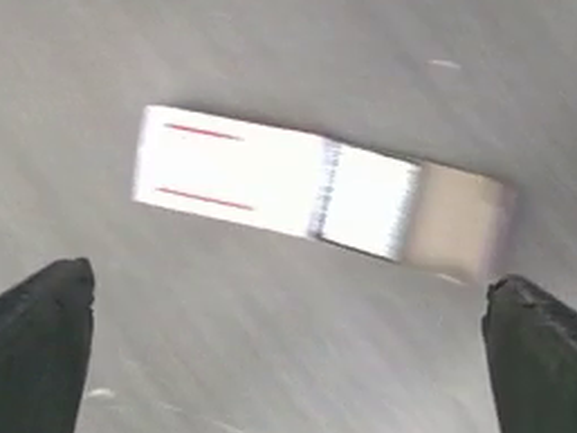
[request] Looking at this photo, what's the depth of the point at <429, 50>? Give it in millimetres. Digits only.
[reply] 325
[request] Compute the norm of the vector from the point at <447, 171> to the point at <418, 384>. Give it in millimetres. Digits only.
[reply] 82
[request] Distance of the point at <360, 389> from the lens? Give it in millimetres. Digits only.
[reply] 342
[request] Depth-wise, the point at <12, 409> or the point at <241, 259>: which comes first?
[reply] point at <12, 409>
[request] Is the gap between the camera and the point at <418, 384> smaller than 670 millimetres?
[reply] Yes.
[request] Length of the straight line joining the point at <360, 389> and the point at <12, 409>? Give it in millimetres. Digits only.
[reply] 241
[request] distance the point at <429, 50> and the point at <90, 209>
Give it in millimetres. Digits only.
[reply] 153
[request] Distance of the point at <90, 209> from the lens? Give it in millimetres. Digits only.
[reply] 367
